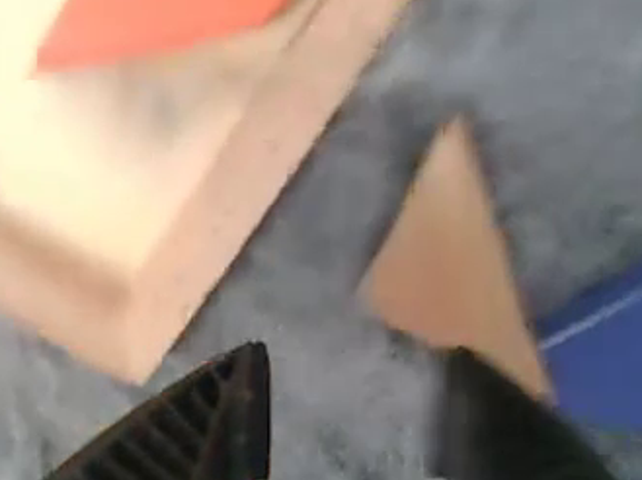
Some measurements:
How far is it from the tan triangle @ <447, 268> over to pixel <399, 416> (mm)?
Roughly 34 millimeters.
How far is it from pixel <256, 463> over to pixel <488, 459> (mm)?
Roughly 31 millimeters.
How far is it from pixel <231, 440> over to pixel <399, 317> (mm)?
Roughly 41 millimeters.
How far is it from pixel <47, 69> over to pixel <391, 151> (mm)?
Roughly 54 millimeters.
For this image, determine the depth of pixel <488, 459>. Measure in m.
Roughly 0.105 meters.
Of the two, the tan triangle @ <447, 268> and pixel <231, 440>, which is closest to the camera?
Pixel <231, 440>.
